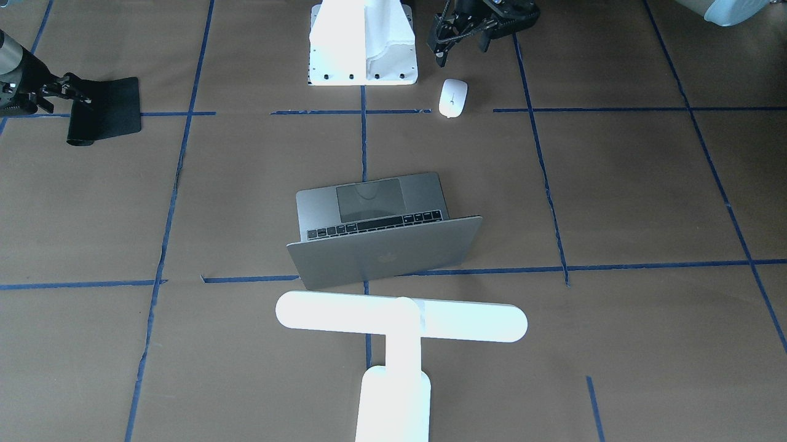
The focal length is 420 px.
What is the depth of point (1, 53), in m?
0.72
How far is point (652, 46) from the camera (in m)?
1.13
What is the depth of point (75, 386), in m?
0.73
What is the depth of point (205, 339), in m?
0.78
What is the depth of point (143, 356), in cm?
75.5
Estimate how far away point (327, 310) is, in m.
0.46
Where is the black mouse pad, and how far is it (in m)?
(107, 108), 0.968 m
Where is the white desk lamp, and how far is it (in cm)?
(394, 396), 42.3 cm
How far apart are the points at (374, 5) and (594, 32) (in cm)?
62.5
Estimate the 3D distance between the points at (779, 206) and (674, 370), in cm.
48.8
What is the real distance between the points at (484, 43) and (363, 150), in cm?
34.1
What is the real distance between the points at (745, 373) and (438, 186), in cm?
67.4
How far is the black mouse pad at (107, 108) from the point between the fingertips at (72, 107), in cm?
6.7
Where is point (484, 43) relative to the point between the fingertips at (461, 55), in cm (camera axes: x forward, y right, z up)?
-0.5, 4.2, 2.0
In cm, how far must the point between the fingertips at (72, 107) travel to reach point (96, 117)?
4.9
